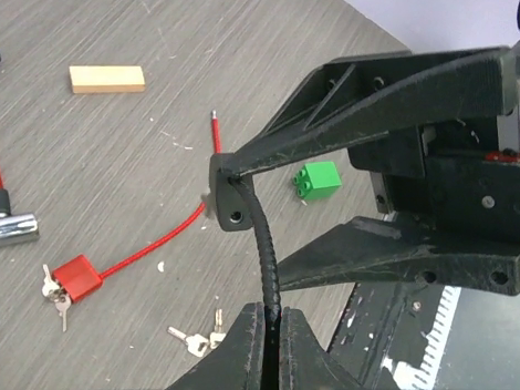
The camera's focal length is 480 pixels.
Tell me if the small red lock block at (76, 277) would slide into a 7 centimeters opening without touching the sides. yep
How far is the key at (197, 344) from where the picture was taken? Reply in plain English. Roughly 45.7 centimeters.
